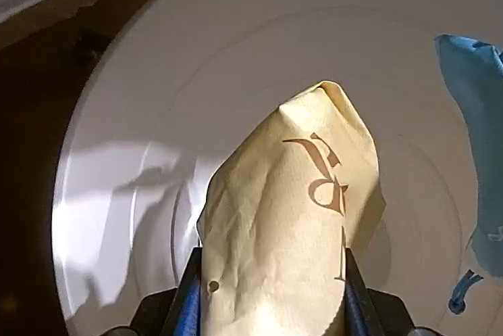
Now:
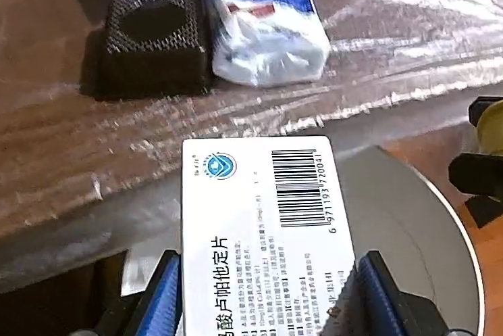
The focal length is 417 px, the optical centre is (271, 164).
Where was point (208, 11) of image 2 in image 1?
out of view
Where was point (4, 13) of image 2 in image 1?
out of view
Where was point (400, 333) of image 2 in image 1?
on the gripper
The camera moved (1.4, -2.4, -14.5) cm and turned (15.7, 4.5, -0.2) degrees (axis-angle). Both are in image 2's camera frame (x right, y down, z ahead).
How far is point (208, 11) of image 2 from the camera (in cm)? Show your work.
Match in image 1: out of view, so can't triangulate
Depth by eye ≈ 17.8 cm
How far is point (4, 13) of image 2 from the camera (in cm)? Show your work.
Match in image 1: out of view, so can't triangulate
Depth by eye ≈ 19.2 cm
